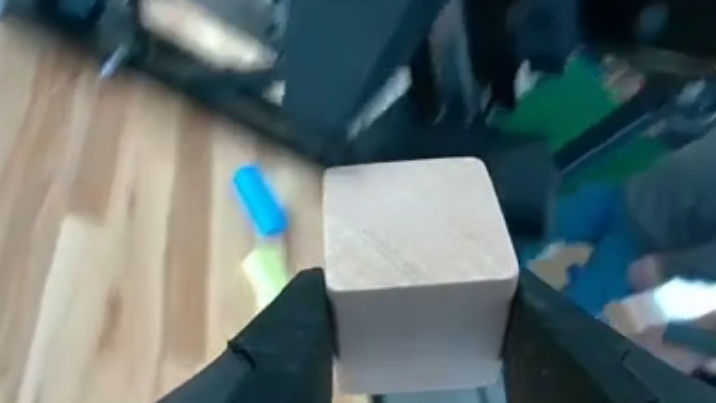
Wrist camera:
Q1. Report the depth value at the point at (103, 47). Report lengths in cm. Number only.
A1. 60.4

Q2. Report the depth value at the plain tan wooden cube at (416, 277). Report lengths in cm. Number only.
A2. 9.3

Q3. Report the depth value at the point at (15, 252). Report lengths in cm. Number only.
A3. 43.1

Q4. Report the depth value at the point at (90, 129). Report lengths in cm. Number only.
A4. 54.8

Q5. Report the depth value at the point at (146, 146). Report lengths in cm. Number only.
A5. 58.5

Q6. Report the depth value at the point at (513, 362). Report lengths in cm. Number only.
A6. 9.2

Q7. The point at (340, 84) is less than 20 cm from camera, true? (yes/no)
A7. Yes.

